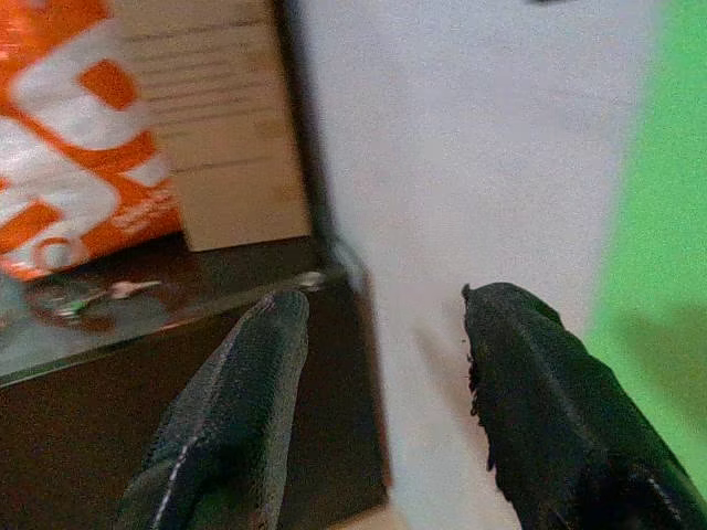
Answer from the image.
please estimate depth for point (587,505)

2.4 in

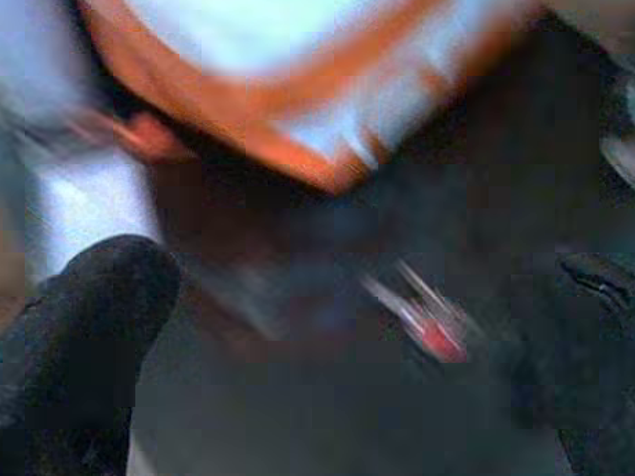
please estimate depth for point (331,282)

10.4 in

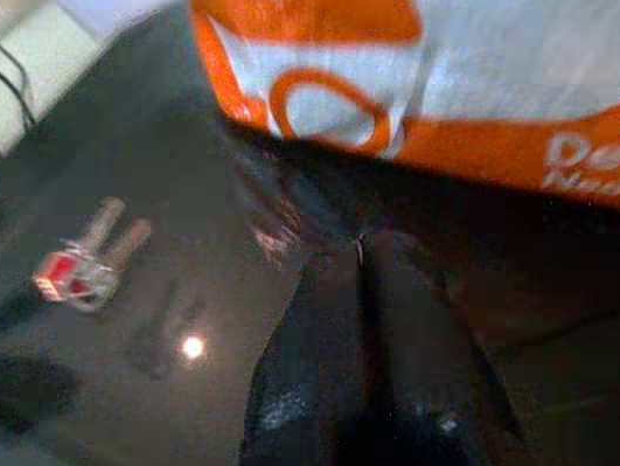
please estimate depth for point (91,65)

9.0 in

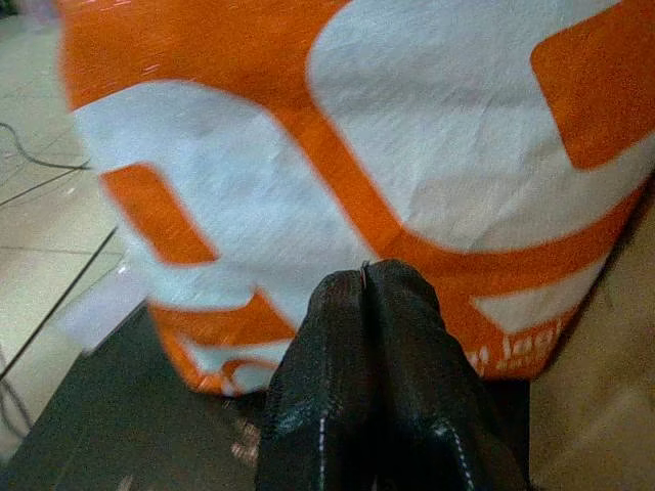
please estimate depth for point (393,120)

5.9 in

